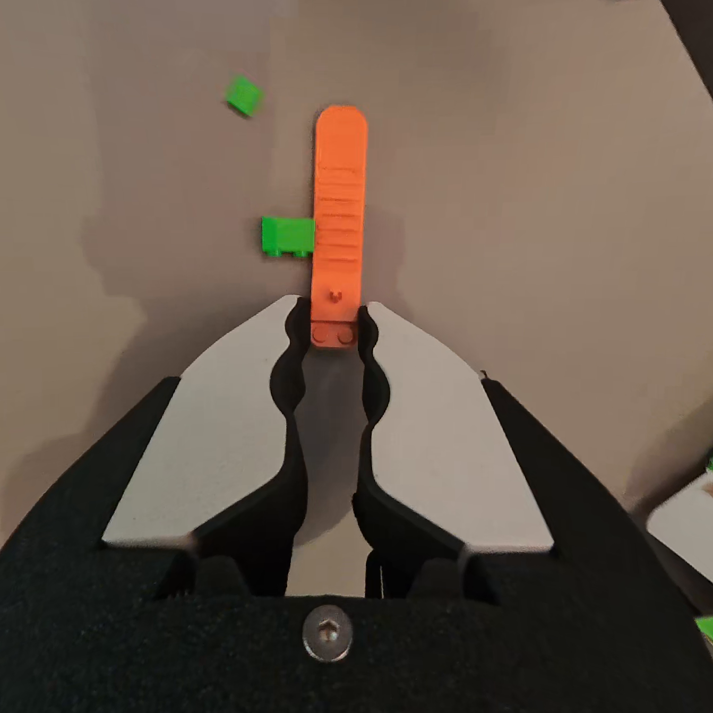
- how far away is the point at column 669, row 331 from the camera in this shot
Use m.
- 0.185 metres.
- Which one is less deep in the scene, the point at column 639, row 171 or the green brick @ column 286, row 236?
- The green brick @ column 286, row 236.
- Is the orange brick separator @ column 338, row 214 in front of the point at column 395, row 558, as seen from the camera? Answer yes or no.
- No.
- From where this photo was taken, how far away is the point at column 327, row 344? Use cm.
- 13.8 centimetres.
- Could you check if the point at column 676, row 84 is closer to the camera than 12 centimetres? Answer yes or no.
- No.
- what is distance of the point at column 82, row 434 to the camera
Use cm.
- 13.8 centimetres.
